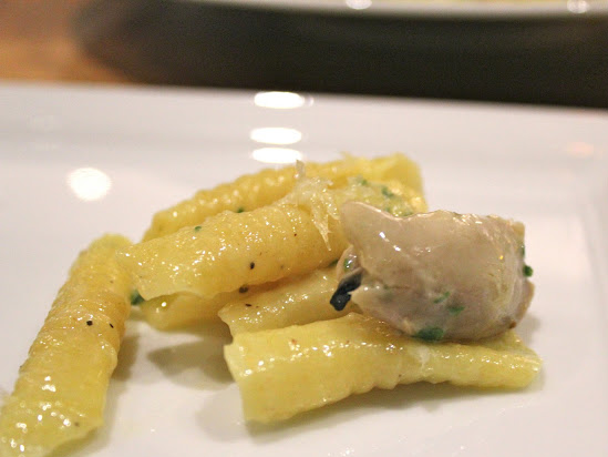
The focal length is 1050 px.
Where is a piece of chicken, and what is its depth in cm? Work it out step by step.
Pixel: (434, 271)
Opposite edges: (341, 257), (532, 288)
Size in pixels = √((532 − 341)² + (288 − 257)²) = 193 px
Physical size ≈ 3.1 cm
Distance from the camera = focal length × physical size ÷ size in pixels = 1050 × 3.1 ÷ 193 = 16.9 cm
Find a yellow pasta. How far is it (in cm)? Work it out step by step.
Pixel: (361, 364)
Opposite edges: (230, 371), (536, 357)
Size in pixels = √((536 − 230)² + (371 − 357)²) = 306 px
Physical size ≈ 4.8 cm
Distance from the camera = focal length × physical size ÷ size in pixels = 1050 × 4.8 ÷ 306 = 16.5 cm
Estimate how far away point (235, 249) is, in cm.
16.8
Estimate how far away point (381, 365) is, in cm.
16.4
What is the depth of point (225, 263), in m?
0.167
